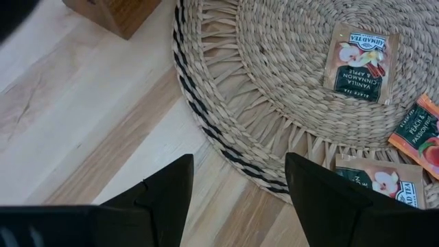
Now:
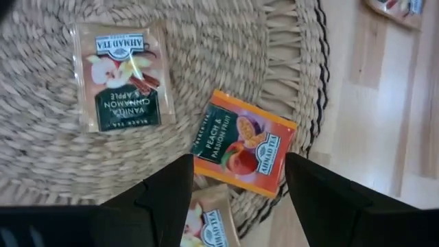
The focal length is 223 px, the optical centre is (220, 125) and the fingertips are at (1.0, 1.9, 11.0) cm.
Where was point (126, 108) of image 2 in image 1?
[358, 81]
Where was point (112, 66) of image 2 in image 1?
[356, 53]
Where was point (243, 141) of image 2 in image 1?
out of view
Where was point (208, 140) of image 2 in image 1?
[411, 127]
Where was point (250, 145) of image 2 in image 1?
out of view
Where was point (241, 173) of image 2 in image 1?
[435, 163]
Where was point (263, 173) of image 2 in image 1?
out of view
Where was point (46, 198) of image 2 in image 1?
[285, 121]
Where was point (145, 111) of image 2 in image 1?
[370, 88]
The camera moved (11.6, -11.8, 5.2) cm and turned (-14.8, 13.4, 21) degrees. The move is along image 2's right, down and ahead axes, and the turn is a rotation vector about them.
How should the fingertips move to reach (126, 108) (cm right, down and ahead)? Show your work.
Match in image 1: (358, 81)
Lens distortion: small
Corrected for the turn = (358, 81) rotated by (14.8, -13.4, -21) degrees = (271, -14)
Shift in x = 271 - 126 = 145 px
Pixels from centre = 271 - 220 = 51 px
Depth = (focal length × move right - pixels from centre × move ahead) / shift = (223 × 11.6 - 51 × 5.2) / 145 = (2586.8 - 265.2) / 145 = 2321.6 / 145 = 16.0 cm
Right of the camera = (x - centre x) × depth / focal length = (126 - 220) × 16.0 / 223 = -6.7 cm
Down from the camera = (y - centre y) × depth / focal length = (108 - 125) × 16.0 / 223 = -1.2 cm
From the fingertips = (right, down, depth) - fingertips = (-6.7, -1.2, 16.0) - (1.0, 1.9, 11.0) = (-7.7, -3.1, 5.0) cm
Between the fingers? no
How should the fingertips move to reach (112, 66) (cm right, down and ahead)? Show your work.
Match in image 1: (356, 53)
Lens distortion: small
Corrected for the turn = (356, 53) rotated by (14.8, -13.4, -21) degrees = (262, -45)
Shift in x = 262 - 112 = 150 px
Pixels from centre = 262 - 220 = 42 px
Depth = (focal length × move right - pixels from centre × move ahead) / shift = (223 × 11.6 - 42 × 5.2) / 150 = (2586.8 - 218.4) / 150 = 2368.4 / 150 = 15.8 cm
Right of the camera = (x - centre x) × depth / focal length = (112 - 220) × 15.8 / 223 = -7.7 cm
Down from the camera = (y - centre y) × depth / focal length = (66 - 125) × 15.8 / 223 = -4.2 cm
From the fingertips = (right, down, depth) - fingertips = (-7.7, -4.2, 15.8) - (1.0, 1.9, 11.0) = (-8.7, -6.1, 4.8) cm
Between the fingers? no
